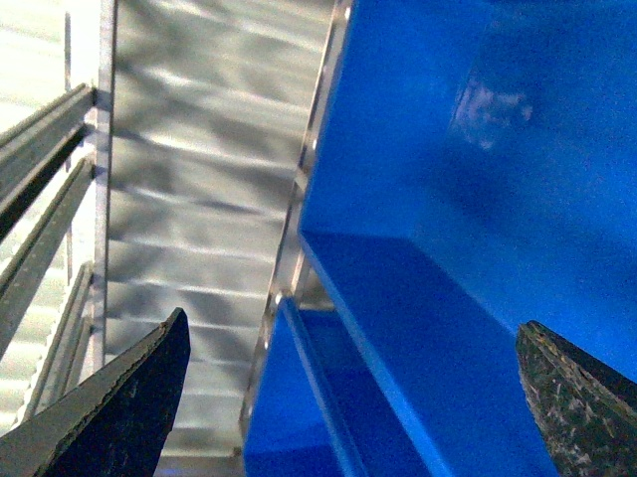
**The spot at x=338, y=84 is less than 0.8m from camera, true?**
yes

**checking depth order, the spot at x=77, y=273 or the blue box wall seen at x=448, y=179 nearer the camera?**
the blue box wall seen at x=448, y=179

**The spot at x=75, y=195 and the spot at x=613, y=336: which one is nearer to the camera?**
the spot at x=613, y=336

